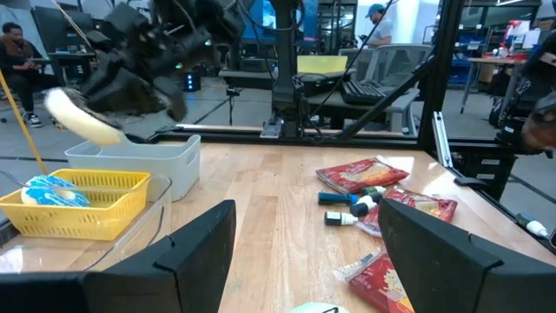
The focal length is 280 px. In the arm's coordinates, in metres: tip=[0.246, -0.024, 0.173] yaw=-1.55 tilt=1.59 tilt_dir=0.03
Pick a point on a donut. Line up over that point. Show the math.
Donut: at (82, 117)
Going straight down, the gripper lands: below the image
Gap right in the image ~ -0.239 m
Gap up in the image ~ 0.221 m
Image right, in the arm's axes = (cos(yaw), sin(yaw)) = (cos(-1.55), sin(-1.55)) = (0.021, -1.000)
Image up, in the arm's axes = (-sin(yaw), cos(yaw)) = (1.000, 0.021)
Move = gap right * image right + gap up * image up = -0.239 * (0.021, -1.000) + 0.221 * (1.000, 0.021) = (0.216, 0.244) m
Target = tip + move = (0.246, -0.024) + (0.216, 0.244) = (0.462, 0.220) m
Distance to move = sqrt(0.216**2 + 0.244**2) = 0.326 m
Lined up before the move (within 0.02 m)? 0.326 >= 0.02, so no
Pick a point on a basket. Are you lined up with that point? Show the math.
Basket: at (87, 223)
Going straight down, the gripper lands: below the image
Gap right in the image ~ -0.259 m
Gap up in the image ~ 0.216 m
Image right, in the arm's axes = (cos(yaw), sin(yaw)) = (cos(-1.55), sin(-1.55)) = (0.021, -1.000)
Image up, in the arm's axes = (-sin(yaw), cos(yaw)) = (1.000, 0.021)
Move = gap right * image right + gap up * image up = -0.259 * (0.021, -1.000) + 0.216 * (1.000, 0.021) = (0.211, 0.264) m
Target = tip + move = (0.246, -0.024) + (0.211, 0.264) = (0.457, 0.240) m
Distance to move = sqrt(0.211**2 + 0.264**2) = 0.338 m
Lined up (within 0.02 m)? 0.338 >= 0.02, so no
